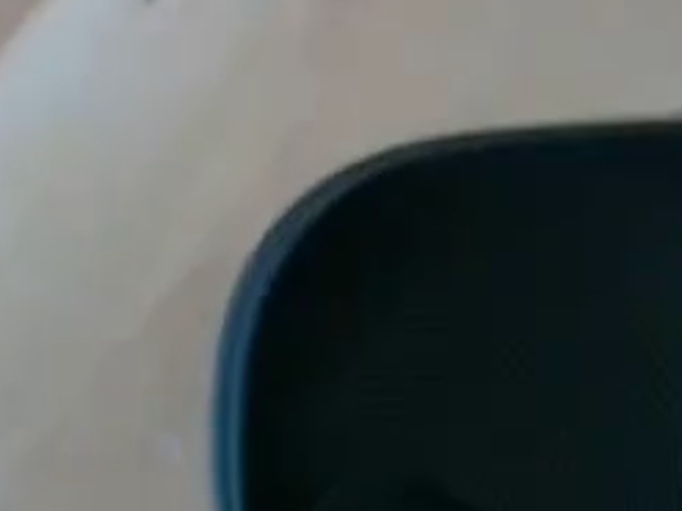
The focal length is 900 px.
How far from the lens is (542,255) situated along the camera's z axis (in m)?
0.132

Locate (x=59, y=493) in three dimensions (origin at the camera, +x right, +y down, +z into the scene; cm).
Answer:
(-4.2, 3.5, 12.9)

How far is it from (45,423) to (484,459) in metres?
0.065

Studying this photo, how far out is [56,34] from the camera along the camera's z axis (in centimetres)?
14.1

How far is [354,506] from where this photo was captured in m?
0.090

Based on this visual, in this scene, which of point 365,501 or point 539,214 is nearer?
point 365,501

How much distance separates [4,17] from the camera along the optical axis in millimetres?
142

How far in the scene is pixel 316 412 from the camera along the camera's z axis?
5.01 inches

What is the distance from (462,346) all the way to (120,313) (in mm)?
51

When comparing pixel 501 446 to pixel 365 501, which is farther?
pixel 501 446

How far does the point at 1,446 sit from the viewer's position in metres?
0.130

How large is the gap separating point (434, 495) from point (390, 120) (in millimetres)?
64

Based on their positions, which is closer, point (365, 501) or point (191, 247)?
point (365, 501)

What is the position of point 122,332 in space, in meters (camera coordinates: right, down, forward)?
(-0.033, 0.012, 0.133)

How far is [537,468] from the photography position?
0.125m

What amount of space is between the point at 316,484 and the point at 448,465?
19mm

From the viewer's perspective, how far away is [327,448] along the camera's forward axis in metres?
0.126

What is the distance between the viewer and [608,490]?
0.125 meters

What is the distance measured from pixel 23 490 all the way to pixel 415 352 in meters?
0.062

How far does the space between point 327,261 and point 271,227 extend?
10 millimetres

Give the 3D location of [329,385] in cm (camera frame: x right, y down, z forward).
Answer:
(-0.2, 1.9, 12.8)
